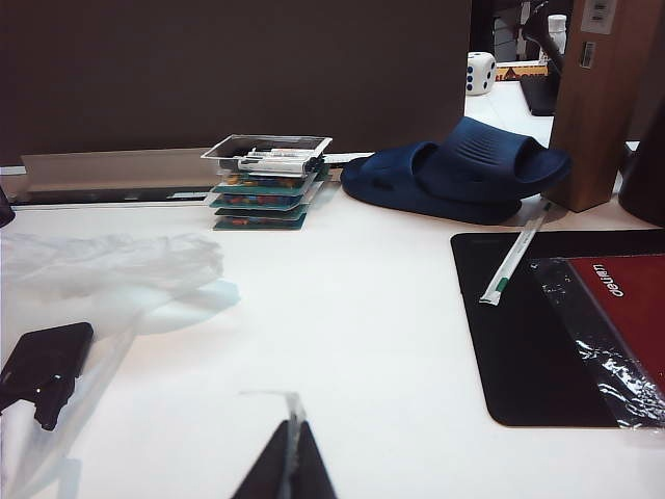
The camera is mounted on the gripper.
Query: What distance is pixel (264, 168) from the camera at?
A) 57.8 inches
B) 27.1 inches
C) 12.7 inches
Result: B
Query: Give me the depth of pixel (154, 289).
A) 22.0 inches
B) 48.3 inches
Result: A
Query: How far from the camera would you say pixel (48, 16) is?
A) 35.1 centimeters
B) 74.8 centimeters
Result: B
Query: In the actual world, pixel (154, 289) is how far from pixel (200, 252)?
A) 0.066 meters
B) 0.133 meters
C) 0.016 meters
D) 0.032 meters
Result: B
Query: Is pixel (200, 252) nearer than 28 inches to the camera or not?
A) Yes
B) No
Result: A
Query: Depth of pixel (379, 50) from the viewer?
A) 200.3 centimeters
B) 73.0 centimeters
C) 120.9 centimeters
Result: B
